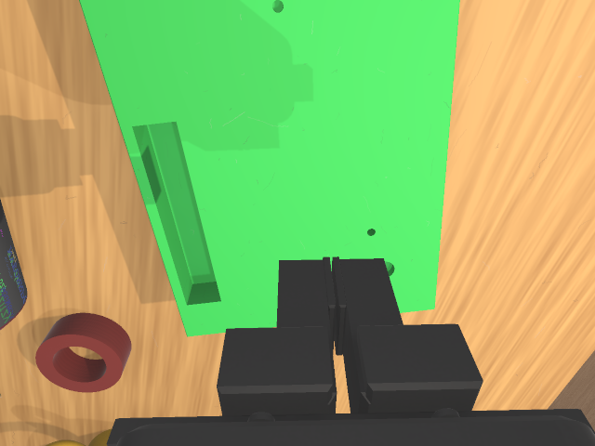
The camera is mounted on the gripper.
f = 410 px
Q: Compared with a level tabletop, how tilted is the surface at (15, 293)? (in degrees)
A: Roughly 88 deg.
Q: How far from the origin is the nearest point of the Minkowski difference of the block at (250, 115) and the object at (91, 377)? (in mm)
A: Roughly 57 millimetres.
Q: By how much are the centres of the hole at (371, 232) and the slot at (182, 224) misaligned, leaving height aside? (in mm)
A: Roughly 91 millimetres.
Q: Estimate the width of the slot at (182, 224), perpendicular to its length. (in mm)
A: Roughly 18 millimetres.
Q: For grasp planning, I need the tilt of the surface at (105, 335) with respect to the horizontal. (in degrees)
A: Roughly 90 deg.
